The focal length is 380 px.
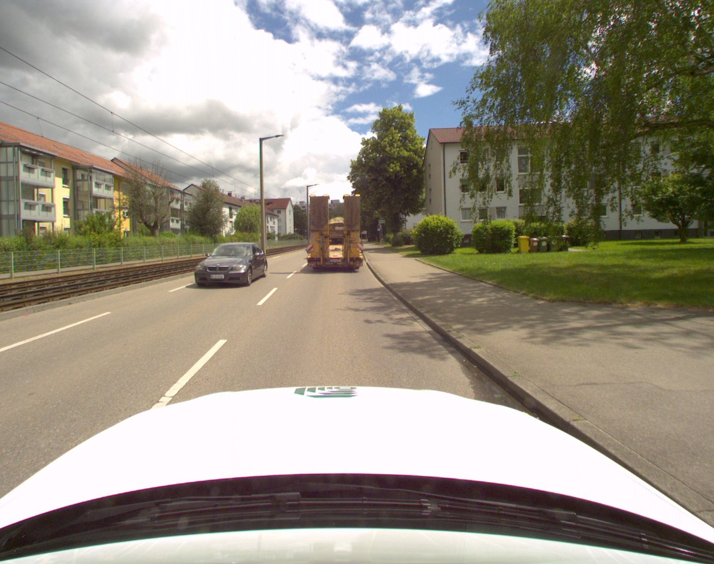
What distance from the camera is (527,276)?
1162cm

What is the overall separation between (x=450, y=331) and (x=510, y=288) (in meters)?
4.81

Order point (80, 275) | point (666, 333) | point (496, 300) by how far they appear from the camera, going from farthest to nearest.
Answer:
1. point (80, 275)
2. point (496, 300)
3. point (666, 333)

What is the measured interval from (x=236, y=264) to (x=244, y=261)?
310 millimetres

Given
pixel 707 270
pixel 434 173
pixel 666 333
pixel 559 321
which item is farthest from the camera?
pixel 434 173

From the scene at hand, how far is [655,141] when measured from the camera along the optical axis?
12152mm

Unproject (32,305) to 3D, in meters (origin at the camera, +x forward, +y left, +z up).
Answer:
(8.54, 7.78, -0.57)

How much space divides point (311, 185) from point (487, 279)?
163 ft

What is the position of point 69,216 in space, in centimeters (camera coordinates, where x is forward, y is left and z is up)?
(3117, 2553, 566)

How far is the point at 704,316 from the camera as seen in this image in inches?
266

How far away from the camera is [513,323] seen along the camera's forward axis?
6473 millimetres

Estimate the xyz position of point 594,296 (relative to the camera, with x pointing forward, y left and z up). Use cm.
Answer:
(831, -475, -25)

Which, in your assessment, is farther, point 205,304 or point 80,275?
point 80,275

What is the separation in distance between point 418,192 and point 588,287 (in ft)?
117

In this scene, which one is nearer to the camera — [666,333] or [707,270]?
[666,333]

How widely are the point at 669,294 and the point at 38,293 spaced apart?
16.4 metres

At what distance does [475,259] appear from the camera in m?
17.1

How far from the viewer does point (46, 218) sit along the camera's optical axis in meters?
26.2

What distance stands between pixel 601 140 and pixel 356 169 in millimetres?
34688

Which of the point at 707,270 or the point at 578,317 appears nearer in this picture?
the point at 578,317

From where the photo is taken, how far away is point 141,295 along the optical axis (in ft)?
31.6

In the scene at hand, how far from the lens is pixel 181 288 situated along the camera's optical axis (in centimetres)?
1104

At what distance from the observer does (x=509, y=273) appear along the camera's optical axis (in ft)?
41.1
